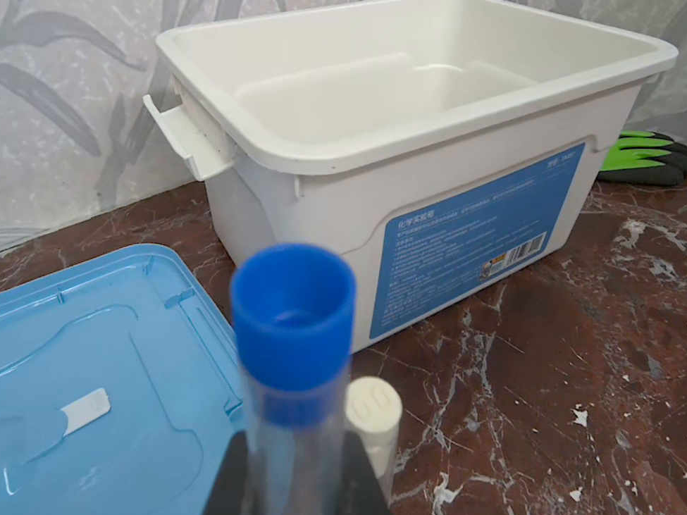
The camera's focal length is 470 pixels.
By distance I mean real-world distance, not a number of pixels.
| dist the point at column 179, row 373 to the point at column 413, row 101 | 35.3 centimetres. |
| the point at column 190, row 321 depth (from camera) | 35.5 centimetres. |
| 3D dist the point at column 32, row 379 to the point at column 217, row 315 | 12.6 centimetres. |
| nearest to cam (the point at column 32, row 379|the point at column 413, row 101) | The point at column 32, row 379. |
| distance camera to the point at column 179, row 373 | 32.3 centimetres. |
